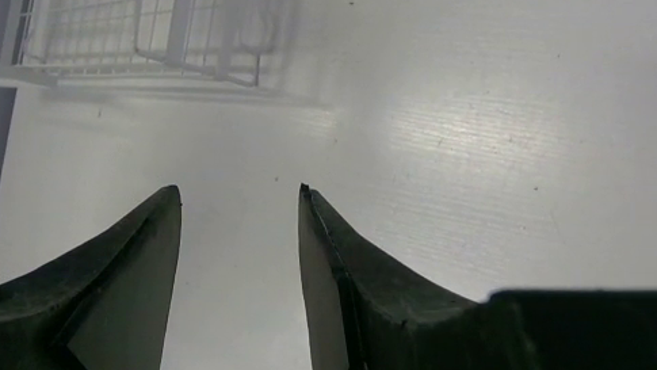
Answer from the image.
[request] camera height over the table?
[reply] Roughly 36.5 cm
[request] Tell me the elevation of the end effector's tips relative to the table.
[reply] Roughly 25.2 cm
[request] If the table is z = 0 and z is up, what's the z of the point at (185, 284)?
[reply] Roughly 0.0 cm
